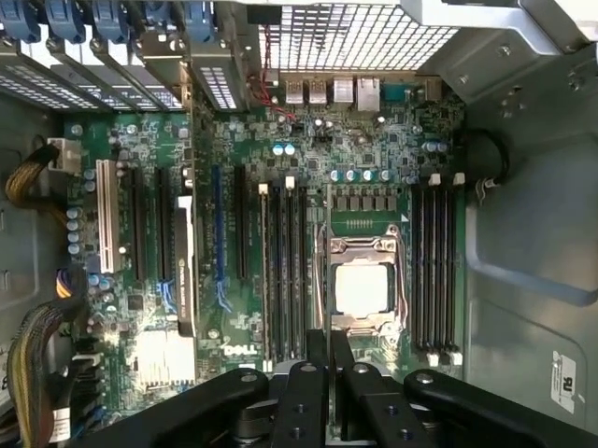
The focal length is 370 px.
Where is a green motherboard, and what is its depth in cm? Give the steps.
Pixel: (263, 186)
Edges: (86, 269), (464, 240)
Size in pixels = sqrt((464 - 86)**2 + (269 - 240)**2) = 379 px
Real size ~ 30.7 cm
Depth = focal length * real size / size in pixels = 370 * 30.7 / 379 = 30.0 cm
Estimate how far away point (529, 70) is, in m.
0.19
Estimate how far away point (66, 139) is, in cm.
28.4
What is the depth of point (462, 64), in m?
0.22
